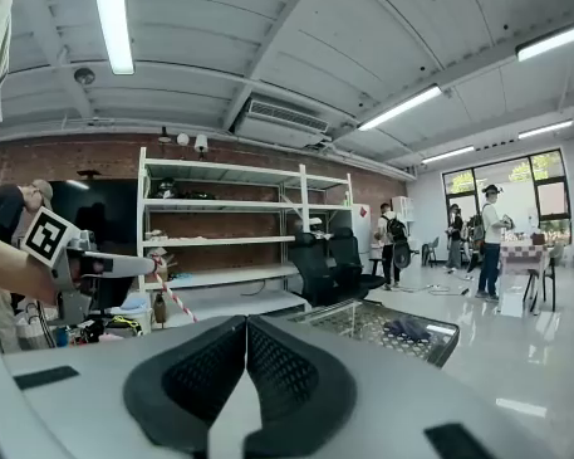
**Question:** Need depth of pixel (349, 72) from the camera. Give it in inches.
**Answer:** 74.1 in.

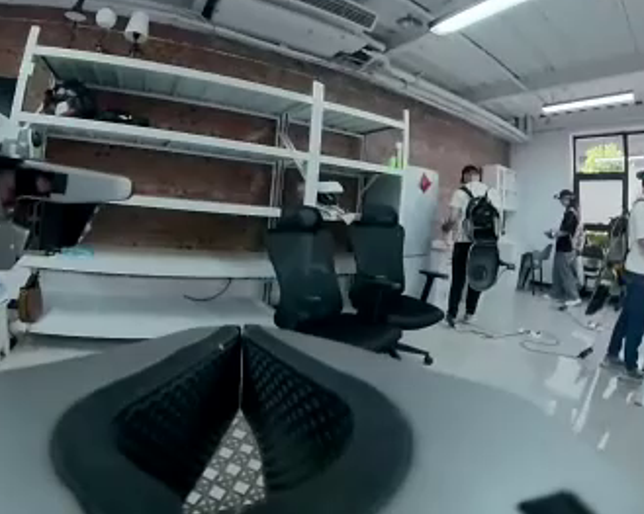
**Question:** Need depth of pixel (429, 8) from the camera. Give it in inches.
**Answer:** 81.8 in.

